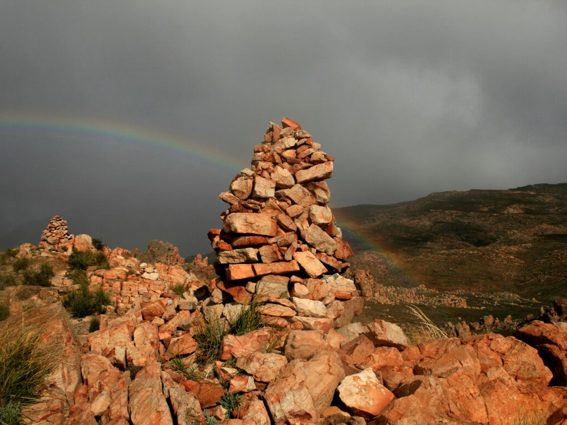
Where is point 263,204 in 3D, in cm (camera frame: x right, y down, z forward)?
(-47, -18, 764)

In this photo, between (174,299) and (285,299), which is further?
(174,299)

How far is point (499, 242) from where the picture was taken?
176 feet

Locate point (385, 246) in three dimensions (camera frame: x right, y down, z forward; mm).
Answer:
(19513, 6454, 61180)

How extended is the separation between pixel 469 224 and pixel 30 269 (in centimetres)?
7304

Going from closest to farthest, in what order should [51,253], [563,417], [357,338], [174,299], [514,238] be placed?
[563,417] → [357,338] → [174,299] → [51,253] → [514,238]

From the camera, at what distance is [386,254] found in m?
54.1

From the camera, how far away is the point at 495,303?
21.3 m

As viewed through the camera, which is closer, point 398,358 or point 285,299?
point 398,358

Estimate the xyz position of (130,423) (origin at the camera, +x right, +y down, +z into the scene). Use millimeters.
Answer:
(-1789, 2470, 3773)

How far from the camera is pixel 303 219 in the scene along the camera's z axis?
7738 millimetres

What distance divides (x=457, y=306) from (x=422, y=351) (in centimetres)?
1761

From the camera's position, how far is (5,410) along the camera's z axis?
3.70m

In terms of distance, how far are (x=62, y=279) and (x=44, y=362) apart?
17353 millimetres

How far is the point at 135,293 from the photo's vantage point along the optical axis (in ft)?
56.5

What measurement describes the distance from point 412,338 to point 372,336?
1.47m

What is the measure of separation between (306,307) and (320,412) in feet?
8.76

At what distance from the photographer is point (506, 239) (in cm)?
5483

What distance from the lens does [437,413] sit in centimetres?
324

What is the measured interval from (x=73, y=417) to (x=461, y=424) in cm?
433

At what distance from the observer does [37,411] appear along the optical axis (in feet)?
12.7

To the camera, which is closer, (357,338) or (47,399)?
(47,399)

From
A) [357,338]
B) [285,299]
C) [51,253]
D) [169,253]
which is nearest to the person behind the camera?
[357,338]
